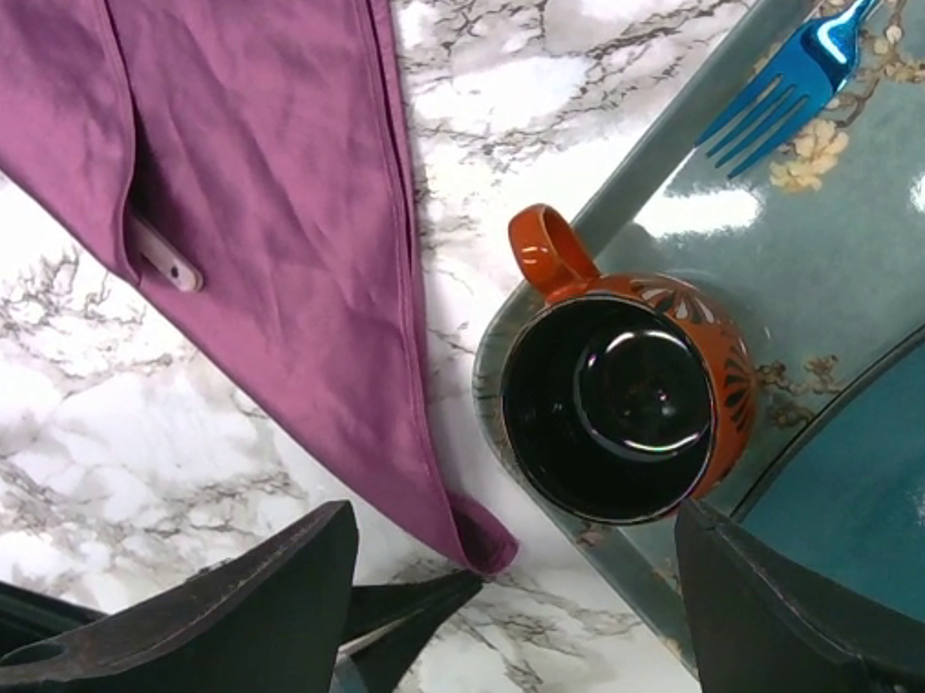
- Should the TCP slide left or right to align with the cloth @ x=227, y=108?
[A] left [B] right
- [A] left
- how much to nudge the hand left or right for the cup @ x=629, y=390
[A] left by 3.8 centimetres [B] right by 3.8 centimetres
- [B] right by 3.8 centimetres
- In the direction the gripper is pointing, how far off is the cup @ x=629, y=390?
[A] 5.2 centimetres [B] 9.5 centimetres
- [B] 9.5 centimetres
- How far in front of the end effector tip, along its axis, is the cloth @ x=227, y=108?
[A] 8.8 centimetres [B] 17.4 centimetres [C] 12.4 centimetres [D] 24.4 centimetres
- [D] 24.4 centimetres
